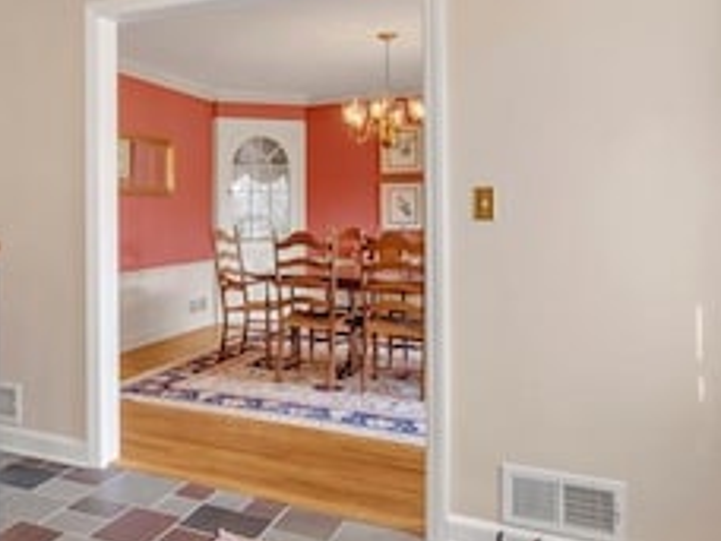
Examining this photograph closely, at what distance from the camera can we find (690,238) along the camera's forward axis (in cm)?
251

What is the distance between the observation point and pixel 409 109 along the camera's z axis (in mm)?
6511

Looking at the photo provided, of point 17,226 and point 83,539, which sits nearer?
point 83,539

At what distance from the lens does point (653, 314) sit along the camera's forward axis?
101 inches

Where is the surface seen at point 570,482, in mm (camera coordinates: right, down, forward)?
(623, 687, 2651)

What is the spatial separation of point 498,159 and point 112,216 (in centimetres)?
173

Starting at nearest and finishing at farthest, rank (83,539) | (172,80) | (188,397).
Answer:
(83,539), (188,397), (172,80)

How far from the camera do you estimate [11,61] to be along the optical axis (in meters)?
3.13

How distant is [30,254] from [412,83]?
4.90 meters

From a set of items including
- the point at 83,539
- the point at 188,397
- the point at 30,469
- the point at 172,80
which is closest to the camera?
the point at 83,539

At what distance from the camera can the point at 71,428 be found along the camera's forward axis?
3228 mm

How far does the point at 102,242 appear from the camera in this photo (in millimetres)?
3104

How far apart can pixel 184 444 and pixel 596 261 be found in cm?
216

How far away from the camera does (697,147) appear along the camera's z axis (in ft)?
8.13

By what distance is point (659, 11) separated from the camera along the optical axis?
246 cm

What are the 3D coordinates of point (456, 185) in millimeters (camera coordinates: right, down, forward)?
(286, -323, 2667)

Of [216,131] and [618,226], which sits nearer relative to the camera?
[618,226]

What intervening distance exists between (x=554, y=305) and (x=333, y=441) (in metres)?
1.63

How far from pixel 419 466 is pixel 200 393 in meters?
1.69

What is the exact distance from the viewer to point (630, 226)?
2554 millimetres

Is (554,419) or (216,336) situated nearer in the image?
(554,419)

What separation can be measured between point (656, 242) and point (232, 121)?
567 centimetres

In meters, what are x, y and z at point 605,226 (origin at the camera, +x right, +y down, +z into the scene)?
(0.73, -0.17, 2.57)
